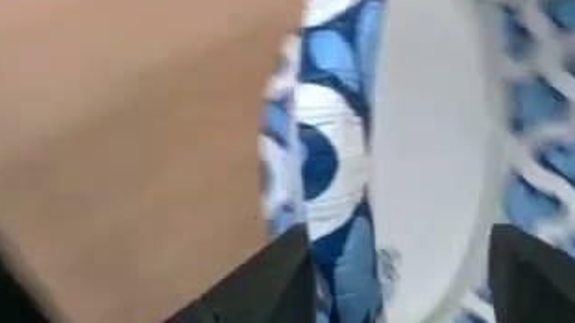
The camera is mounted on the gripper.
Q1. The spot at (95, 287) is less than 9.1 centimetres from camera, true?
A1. No

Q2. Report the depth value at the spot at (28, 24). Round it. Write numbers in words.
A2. Nineteen centimetres

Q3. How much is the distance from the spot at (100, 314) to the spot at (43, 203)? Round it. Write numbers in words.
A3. Four centimetres

